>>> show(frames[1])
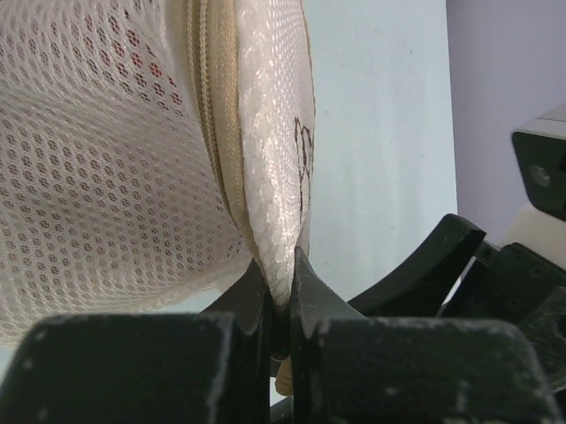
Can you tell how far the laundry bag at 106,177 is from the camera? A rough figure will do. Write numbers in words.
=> Nineteen centimetres.
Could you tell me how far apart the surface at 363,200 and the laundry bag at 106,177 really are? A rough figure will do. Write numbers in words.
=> Thirty-seven centimetres.
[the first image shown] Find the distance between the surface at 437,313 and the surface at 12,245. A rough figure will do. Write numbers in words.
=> Twenty-three centimetres.
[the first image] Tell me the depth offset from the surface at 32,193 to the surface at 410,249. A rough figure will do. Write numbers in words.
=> Forty-one centimetres.
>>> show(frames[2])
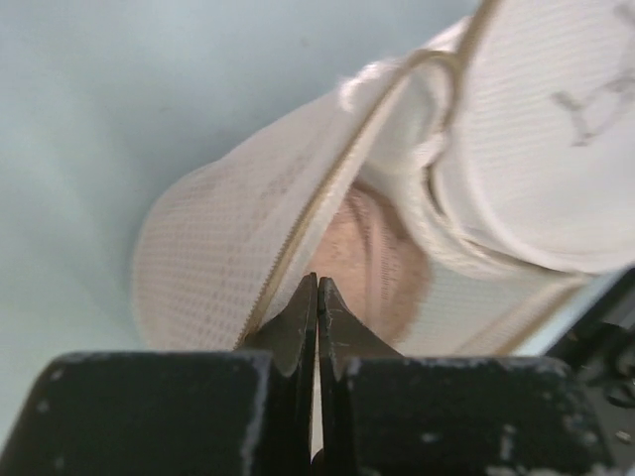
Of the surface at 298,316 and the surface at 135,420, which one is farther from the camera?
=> The surface at 298,316.
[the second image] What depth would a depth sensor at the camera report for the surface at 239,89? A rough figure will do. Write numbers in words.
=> Twenty-seven centimetres.
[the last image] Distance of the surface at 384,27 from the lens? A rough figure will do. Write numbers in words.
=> Twenty-nine centimetres.
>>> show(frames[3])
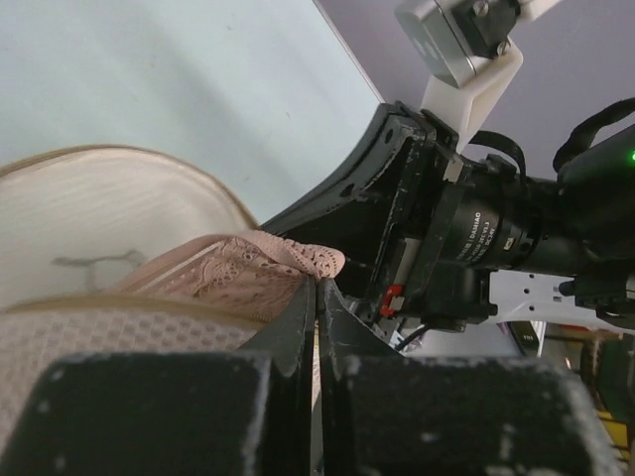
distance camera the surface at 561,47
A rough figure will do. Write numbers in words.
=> Fifty centimetres.
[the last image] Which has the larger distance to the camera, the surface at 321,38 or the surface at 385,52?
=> The surface at 385,52.
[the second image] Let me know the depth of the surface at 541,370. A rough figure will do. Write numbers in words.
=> Three centimetres.
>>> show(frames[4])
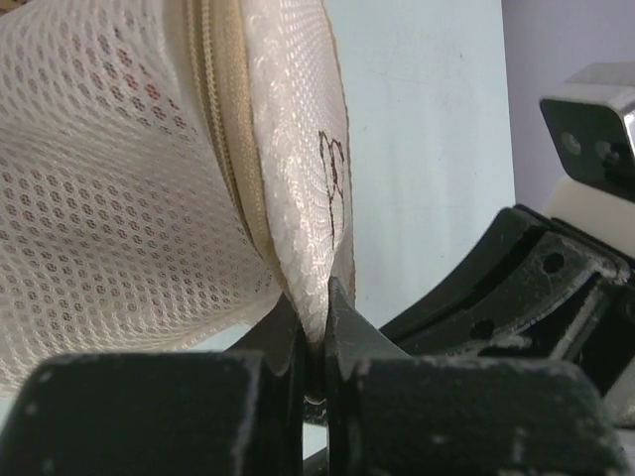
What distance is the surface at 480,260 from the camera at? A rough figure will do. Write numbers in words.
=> Sixteen centimetres.
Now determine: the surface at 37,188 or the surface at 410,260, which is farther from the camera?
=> The surface at 410,260.
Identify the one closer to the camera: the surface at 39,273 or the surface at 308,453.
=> The surface at 308,453.
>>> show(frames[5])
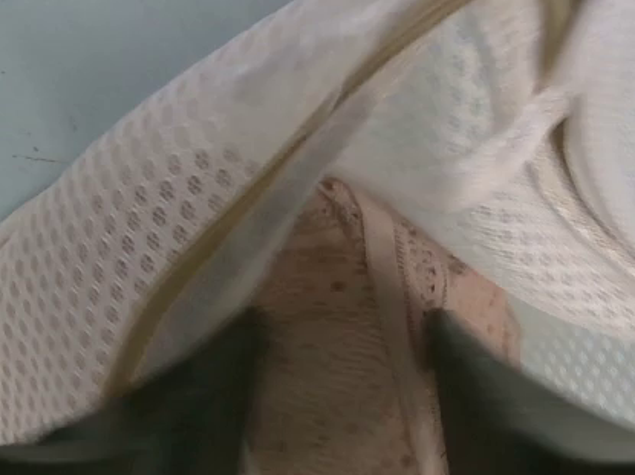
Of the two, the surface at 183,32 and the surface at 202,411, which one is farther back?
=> The surface at 183,32.
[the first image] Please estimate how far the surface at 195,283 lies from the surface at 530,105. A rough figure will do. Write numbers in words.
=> Seventy-six centimetres.
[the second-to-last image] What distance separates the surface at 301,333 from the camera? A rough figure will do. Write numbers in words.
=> Nine centimetres.
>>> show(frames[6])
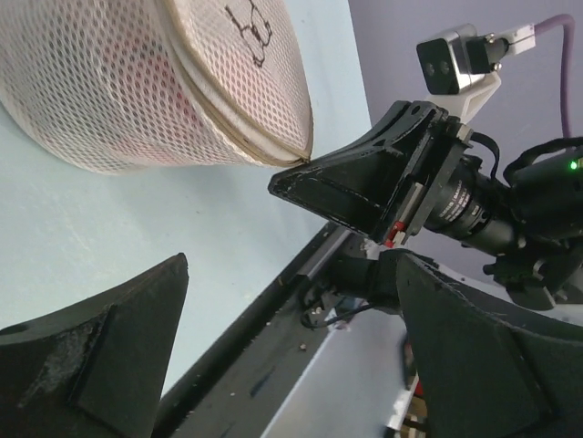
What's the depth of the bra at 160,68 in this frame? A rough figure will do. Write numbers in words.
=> Eighteen centimetres.
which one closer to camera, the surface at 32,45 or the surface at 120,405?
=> The surface at 120,405.
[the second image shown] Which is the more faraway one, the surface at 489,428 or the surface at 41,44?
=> The surface at 41,44.
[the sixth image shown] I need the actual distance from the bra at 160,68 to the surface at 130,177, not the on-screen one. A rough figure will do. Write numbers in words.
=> Fifteen centimetres.
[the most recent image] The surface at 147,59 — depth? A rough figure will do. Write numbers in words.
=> Eighteen centimetres.
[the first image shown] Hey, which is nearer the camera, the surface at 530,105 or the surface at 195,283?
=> The surface at 195,283.
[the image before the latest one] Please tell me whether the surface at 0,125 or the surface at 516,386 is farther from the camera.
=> The surface at 0,125.
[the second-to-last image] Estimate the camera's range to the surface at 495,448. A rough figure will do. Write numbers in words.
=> Eight centimetres.
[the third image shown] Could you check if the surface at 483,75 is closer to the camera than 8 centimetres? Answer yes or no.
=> No.
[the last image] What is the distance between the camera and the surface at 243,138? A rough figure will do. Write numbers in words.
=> Twenty centimetres.
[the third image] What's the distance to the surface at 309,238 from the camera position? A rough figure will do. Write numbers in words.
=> Twenty-two centimetres.
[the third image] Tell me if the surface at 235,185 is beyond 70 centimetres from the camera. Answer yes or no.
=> No.
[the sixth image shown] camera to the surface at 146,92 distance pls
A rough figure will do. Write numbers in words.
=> Nineteen centimetres.
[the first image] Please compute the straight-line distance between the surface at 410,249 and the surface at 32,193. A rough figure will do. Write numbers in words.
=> Fifty-four centimetres.
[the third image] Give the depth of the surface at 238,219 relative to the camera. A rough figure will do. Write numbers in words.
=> Twenty-two centimetres.
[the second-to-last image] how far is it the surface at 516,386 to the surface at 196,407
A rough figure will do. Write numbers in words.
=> Five centimetres.
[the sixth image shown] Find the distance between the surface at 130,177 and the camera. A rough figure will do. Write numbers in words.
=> Thirty centimetres.
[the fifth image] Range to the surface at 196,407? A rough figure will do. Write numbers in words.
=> Nine centimetres.
